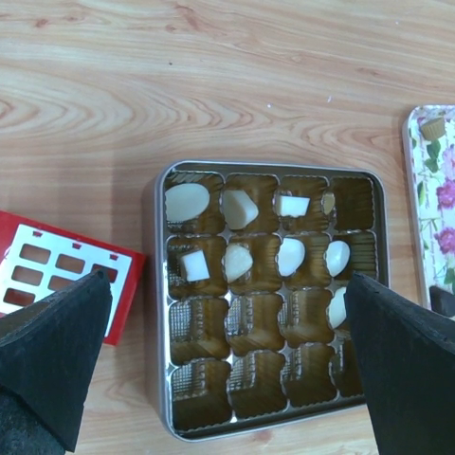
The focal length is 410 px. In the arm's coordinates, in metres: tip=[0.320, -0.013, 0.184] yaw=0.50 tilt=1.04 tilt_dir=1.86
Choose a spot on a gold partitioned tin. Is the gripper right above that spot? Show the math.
Gold partitioned tin: at (252, 365)
Where the gripper would land: (162, 276)
Error right in the image ≈ 0.079 m
Error up in the image ≈ -0.067 m
Image right, in the arm's axes = (cos(yaw), sin(yaw)) = (cos(0.50), sin(0.50)) = (0.878, 0.479)
Image up, in the arm's axes = (-sin(yaw), cos(yaw)) = (-0.479, 0.878)
Move = error right × image right + error up × image up = 0.079 × (0.878, 0.479) + (-0.067) × (-0.479, 0.878) = (0.101, -0.021) m
Goal = tip + move = (0.320, -0.013) + (0.101, -0.021) = (0.421, -0.034) m
Length of the move = √(0.101² + (-0.021)²) = 0.103 m
Lined up (within 0.02 m)? 0.103 ≥ 0.02, so no
